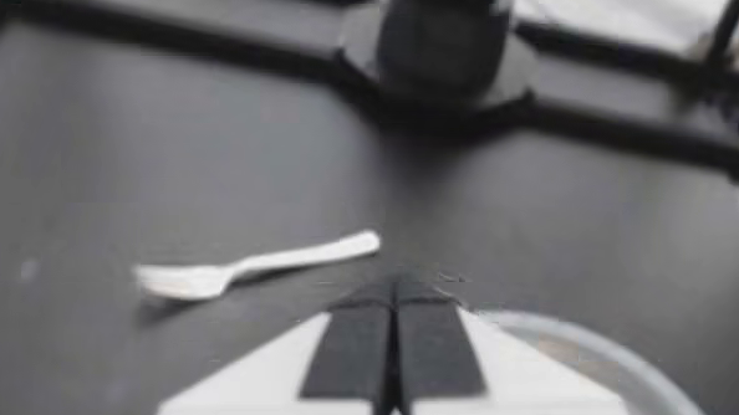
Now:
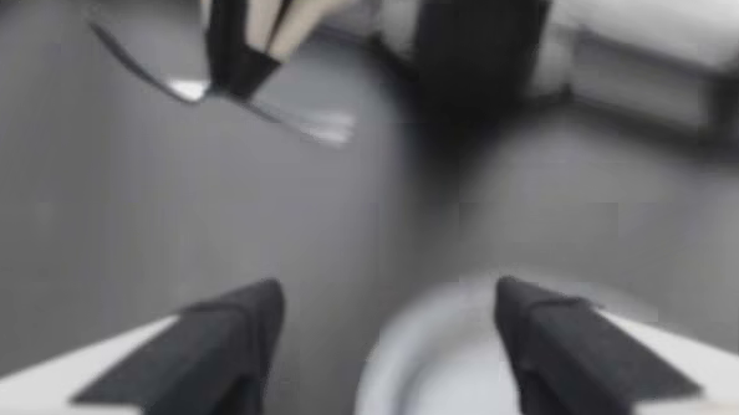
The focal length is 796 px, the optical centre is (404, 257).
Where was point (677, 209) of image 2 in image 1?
[633, 213]
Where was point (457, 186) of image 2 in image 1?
[419, 206]
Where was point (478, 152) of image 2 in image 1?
[440, 165]
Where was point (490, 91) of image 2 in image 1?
[452, 102]
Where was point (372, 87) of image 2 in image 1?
[337, 101]
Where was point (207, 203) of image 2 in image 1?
[178, 242]
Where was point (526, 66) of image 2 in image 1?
[487, 74]
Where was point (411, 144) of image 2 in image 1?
[375, 162]
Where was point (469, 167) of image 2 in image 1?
[432, 182]
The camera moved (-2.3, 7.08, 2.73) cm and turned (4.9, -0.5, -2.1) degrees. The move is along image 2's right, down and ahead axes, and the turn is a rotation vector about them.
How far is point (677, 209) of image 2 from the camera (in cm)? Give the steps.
Same point in image 1: (633, 213)
Lens distortion: small
With the camera's turn undone = (633, 213) rotated by (-4.9, 0.5, 2.1) degrees = (641, 290)
Parallax in y = 290 - 209 = 81 px
Pixels from centre = 290 - 257 = 33 px
Depth = (focal length · move down - pixels from centre · move ahead) / parallax = (796 · 7.08 - 33 · 2.73) / 81 = (5635.68 - 90.09) / 81 = 5545.59 / 81 = 68.5 cm
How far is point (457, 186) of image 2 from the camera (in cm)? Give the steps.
Same point in image 1: (419, 206)
Lens distortion: small
With the camera's turn undone = (419, 206) rotated by (-4.9, 0.5, 2.1) degrees = (427, 275)
Parallax in y = 275 - 186 = 89 px
Pixels from centre = 275 - 257 = 18 px
Depth = (focal length · move down - pixels from centre · move ahead) / parallax = (796 · 7.08 - 18 · 2.73) / 89 = (5635.68 - 49.14) / 89 = 5586.54 / 89 = 62.8 cm
